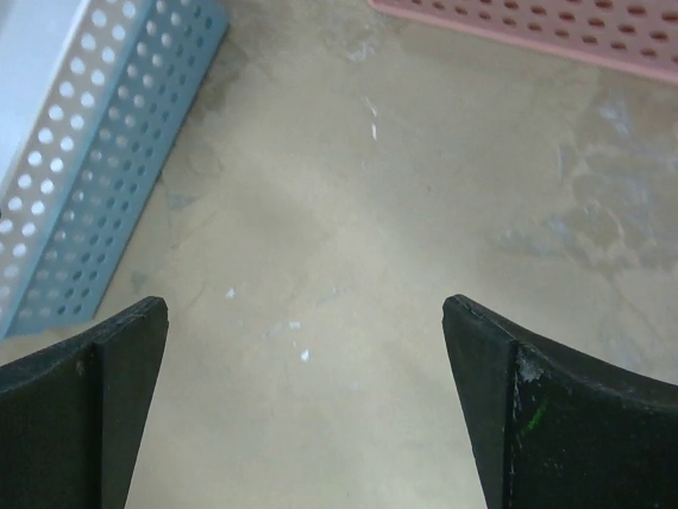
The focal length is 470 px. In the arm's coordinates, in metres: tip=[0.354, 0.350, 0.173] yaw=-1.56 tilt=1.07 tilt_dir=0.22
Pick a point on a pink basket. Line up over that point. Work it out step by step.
Pink basket: at (610, 16)
Where the gripper would land: (395, 312)
Error right in the image ~ 0.122 m
Error up in the image ~ 0.145 m
Image right, in the arm's axes = (cos(yaw), sin(yaw)) = (cos(-1.56), sin(-1.56)) = (0.011, -1.000)
Image up, in the arm's axes = (-sin(yaw), cos(yaw)) = (1.000, 0.011)
Move = error right * image right + error up * image up = 0.122 * (0.011, -1.000) + 0.145 * (1.000, 0.011) = (0.146, -0.120) m
New position = tip + move = (0.354, 0.350) + (0.146, -0.120) = (0.500, 0.230) m
Length of the move = sqrt(0.146**2 + (-0.120)**2) = 0.189 m
Lined up before the move (within 0.02 m)? 0.189 >= 0.02, so no
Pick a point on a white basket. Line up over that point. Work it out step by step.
White basket: at (26, 43)
Where the gripper would land: (395, 312)
Error right in the image ~ -0.298 m
Error up in the image ~ 0.228 m
Image right, in the arm's axes = (cos(yaw), sin(yaw)) = (cos(-1.56), sin(-1.56)) = (0.011, -1.000)
Image up, in the arm's axes = (-sin(yaw), cos(yaw)) = (1.000, 0.011)
Move = error right * image right + error up * image up = -0.298 * (0.011, -1.000) + 0.228 * (1.000, 0.011) = (0.225, 0.301) m
New position = tip + move = (0.354, 0.350) + (0.225, 0.301) = (0.579, 0.651) m
Length of the move = sqrt(0.225**2 + 0.301**2) = 0.376 m
Lined up before the move (within 0.02 m)? 0.376 >= 0.02, so no
